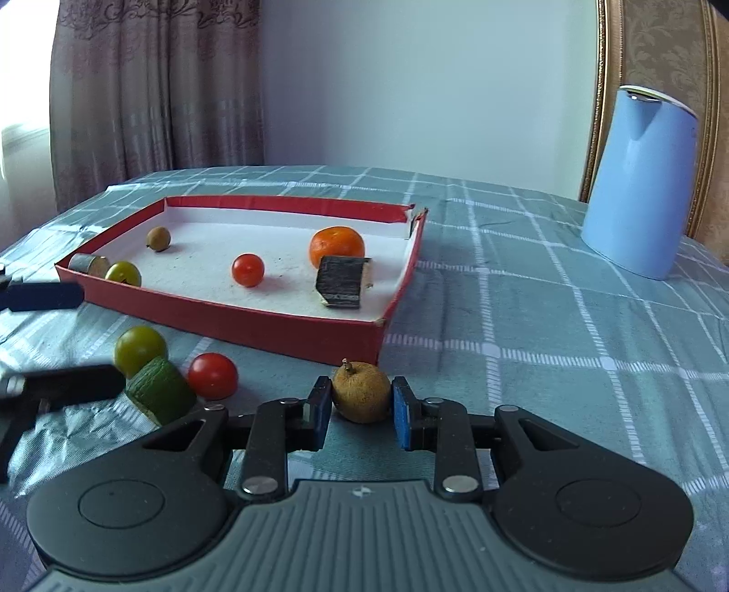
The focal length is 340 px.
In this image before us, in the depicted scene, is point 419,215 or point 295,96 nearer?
point 419,215

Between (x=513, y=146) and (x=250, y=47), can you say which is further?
(x=250, y=47)

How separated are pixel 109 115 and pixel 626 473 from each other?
1.183m

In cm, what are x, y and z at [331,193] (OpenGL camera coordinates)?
(-4.0, 15.6, -46.7)

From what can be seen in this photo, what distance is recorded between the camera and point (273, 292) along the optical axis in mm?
255

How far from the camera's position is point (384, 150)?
1.096 metres

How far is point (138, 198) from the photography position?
0.491 metres

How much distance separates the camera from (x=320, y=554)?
4.1 cm

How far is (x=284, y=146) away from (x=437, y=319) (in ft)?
4.177

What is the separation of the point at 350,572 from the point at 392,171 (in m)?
0.638

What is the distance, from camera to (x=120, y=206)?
467 millimetres

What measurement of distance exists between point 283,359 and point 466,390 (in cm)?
10.6

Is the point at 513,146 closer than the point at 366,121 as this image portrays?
Yes

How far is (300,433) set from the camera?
0.091 metres

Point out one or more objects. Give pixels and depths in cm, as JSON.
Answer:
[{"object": "red tray", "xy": [292, 330], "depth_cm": 18.1}, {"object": "green tomato", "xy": [139, 349], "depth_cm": 16.0}, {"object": "brown longan", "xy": [361, 397], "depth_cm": 13.0}, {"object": "green cucumber chunk", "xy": [160, 395], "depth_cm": 14.0}, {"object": "blue kettle", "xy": [638, 182], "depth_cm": 28.0}, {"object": "red tomato", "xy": [212, 375], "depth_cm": 16.0}]

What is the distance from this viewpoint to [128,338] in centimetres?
16.2

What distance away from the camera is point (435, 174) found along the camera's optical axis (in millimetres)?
1053

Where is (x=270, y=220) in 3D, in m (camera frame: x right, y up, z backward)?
(-0.097, 0.090, -0.353)
